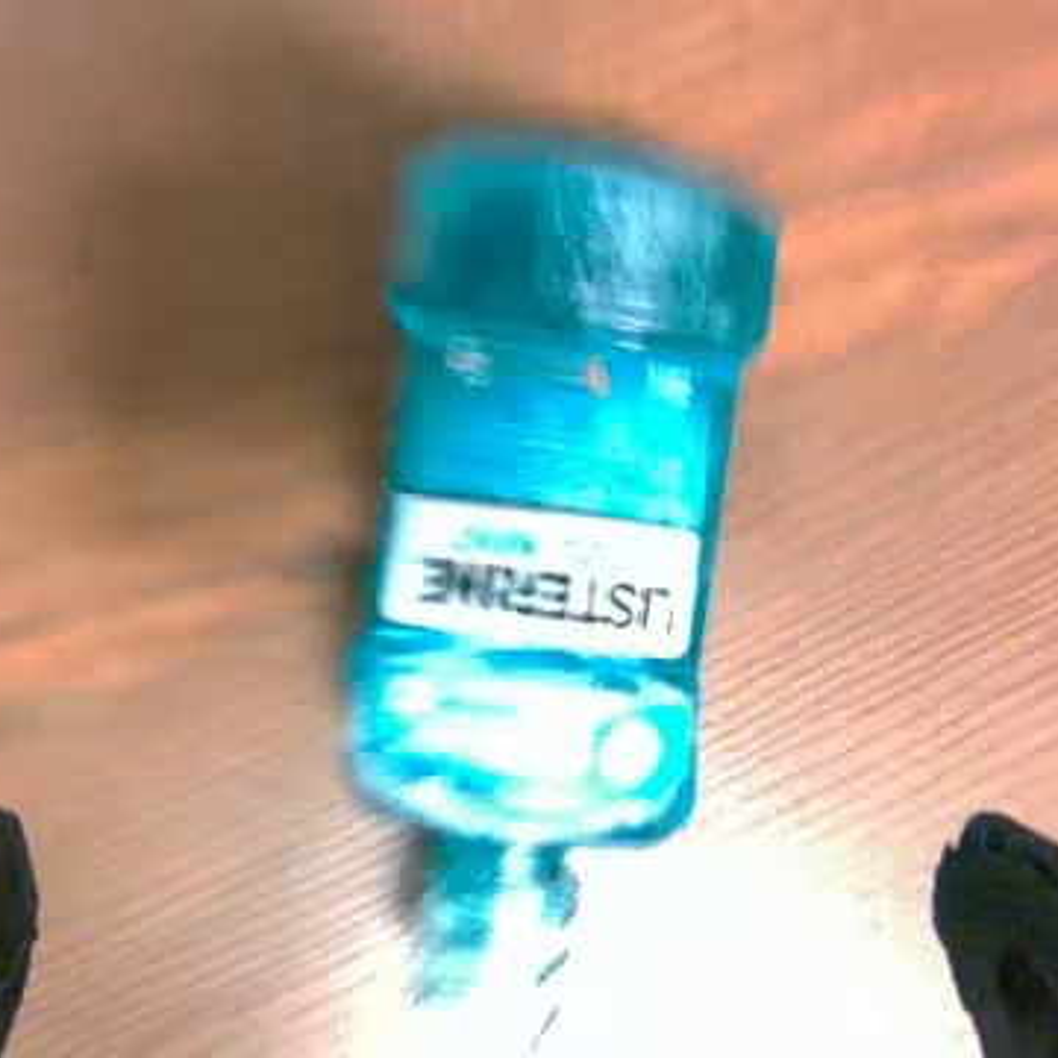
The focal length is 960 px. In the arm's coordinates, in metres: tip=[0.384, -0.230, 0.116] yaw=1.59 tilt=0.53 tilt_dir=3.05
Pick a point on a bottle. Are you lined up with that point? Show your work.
Bottle: at (559, 530)
Spot straight below the gripper: (440, 731)
Offset right in the picture ≈ 0.023 m
Offset up in the picture ≈ 0.040 m
Picture right, in the arm's axes = (cos(yaw), sin(yaw)) = (cos(1.59), sin(1.59)) = (-0.019, 1.000)
Picture up, in the arm's axes = (-sin(yaw), cos(yaw)) = (-1.000, -0.019)
Move = offset right × picture right + offset up × picture up = 0.023 × (-0.019, 1.000) + 0.040 × (-1.000, -0.019) = (-0.040, 0.022) m
Goal = tip + move = (0.384, -0.230) + (-0.040, 0.022) = (0.344, -0.208) m
Distance to move = √((-0.040)² + 0.022²) = 0.046 m
Lined up (within 0.02 m)? 0.046 ≥ 0.02, so no
